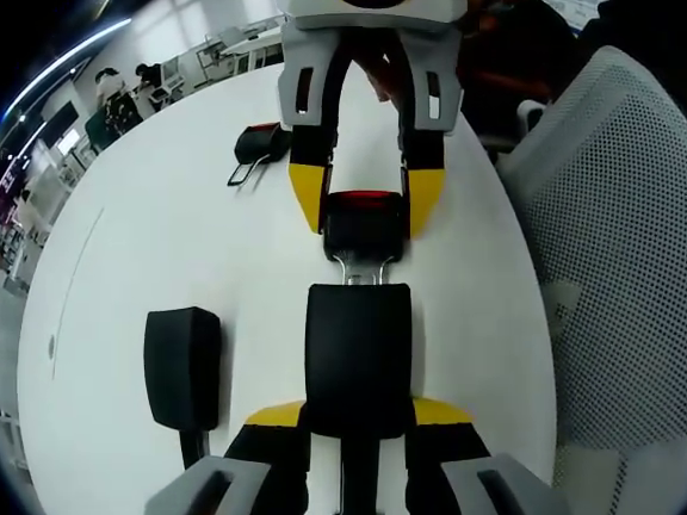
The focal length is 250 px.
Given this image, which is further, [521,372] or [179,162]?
[179,162]

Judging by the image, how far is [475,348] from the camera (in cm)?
12.4

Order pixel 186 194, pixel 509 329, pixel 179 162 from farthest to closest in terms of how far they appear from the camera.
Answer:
pixel 179 162, pixel 186 194, pixel 509 329

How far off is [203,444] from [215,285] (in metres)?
0.110

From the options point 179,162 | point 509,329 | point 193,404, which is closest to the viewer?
point 193,404

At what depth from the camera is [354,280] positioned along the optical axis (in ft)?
0.487

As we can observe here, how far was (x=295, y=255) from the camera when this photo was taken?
16.9cm

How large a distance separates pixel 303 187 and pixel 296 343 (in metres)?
0.090

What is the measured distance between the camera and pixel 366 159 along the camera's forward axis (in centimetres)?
21.2

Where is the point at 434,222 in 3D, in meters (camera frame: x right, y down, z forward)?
(0.064, -0.026, 0.169)

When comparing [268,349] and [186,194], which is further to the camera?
[186,194]

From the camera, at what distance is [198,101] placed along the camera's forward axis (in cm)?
41.5

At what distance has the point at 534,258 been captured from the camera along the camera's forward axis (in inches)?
6.66

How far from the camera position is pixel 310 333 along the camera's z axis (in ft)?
0.346

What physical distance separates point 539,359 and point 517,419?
0.131 feet

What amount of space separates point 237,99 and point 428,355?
465mm

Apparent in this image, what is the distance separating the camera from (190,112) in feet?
1.260

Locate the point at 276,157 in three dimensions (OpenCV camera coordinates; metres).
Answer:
(-0.065, -0.096, 0.223)

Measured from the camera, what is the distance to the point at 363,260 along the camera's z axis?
14.9cm

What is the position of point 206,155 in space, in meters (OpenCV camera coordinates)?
(-0.168, -0.128, 0.262)

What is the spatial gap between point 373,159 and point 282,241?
0.355 feet

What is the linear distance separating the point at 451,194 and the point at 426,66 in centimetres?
10.6
